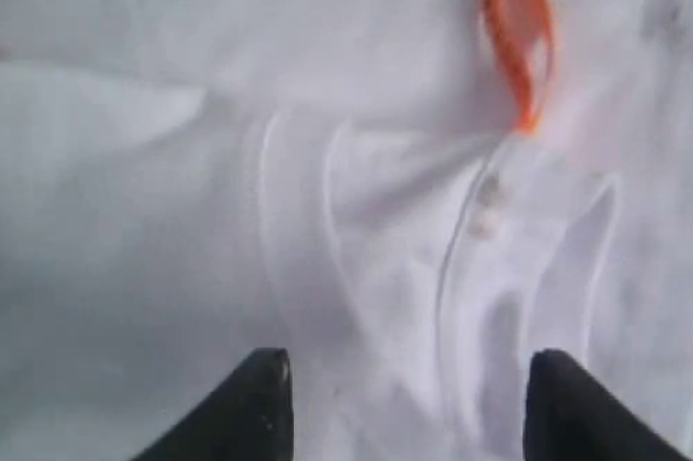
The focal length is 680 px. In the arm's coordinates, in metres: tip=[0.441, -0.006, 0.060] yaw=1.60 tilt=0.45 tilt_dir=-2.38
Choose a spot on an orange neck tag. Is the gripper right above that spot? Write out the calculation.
Orange neck tag: pixel (519, 18)
Spot straight below the gripper: (483, 317)
Offset right in the image ~ 0.007 m
Offset up in the image ~ 0.086 m
Image right, in the arm's axes = (cos(yaw), sin(yaw)) = (cos(1.60), sin(1.60)) = (-0.029, 1.000)
Image up, in the arm's axes = (-sin(yaw), cos(yaw)) = (-1.000, -0.029)
Move = offset right * image right + offset up * image up = 0.007 * (-0.029, 1.000) + 0.086 * (-1.000, -0.029) = (-0.086, 0.005) m
New position = tip + move = (0.441, -0.006) + (-0.086, 0.005) = (0.355, -0.001) m
Length of the move = sqrt((-0.086)**2 + 0.005**2) = 0.086 m
Lined up (within 0.02 m)? 0.086 >= 0.02, so no
